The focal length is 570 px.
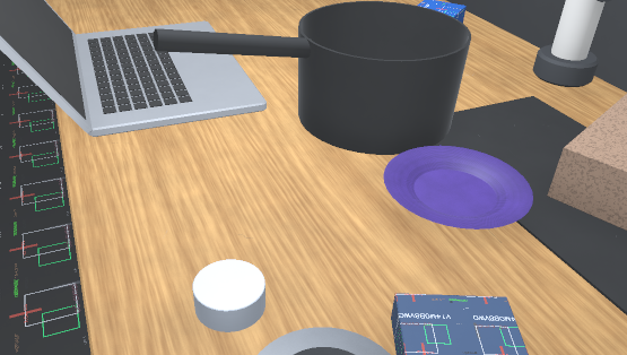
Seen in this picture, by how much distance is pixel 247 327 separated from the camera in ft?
1.453

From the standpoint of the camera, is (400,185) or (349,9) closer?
(400,185)

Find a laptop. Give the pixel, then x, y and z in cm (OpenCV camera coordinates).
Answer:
[93,63], at (-31.9, -16.4, 81.8)

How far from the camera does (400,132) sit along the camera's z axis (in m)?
0.646

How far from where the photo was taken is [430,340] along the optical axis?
40.4 cm

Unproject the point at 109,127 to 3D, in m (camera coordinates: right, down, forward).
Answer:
(-0.244, -0.060, 0.673)

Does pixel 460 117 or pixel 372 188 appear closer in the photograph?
pixel 372 188

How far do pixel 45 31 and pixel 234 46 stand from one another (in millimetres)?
326

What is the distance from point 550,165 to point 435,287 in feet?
0.839

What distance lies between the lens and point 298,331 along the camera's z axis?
41.2 centimetres

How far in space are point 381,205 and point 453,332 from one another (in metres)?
0.194

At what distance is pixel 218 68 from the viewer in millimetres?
822

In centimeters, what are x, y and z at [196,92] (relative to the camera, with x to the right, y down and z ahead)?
(-15.6, -11.3, 75.6)

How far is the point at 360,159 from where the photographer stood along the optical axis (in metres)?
0.655

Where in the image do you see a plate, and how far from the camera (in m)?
(458, 187), 0.605 m

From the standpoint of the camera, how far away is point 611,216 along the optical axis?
56.6 cm

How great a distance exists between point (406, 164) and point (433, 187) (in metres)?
0.040

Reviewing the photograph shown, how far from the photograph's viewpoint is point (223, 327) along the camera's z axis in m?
0.435
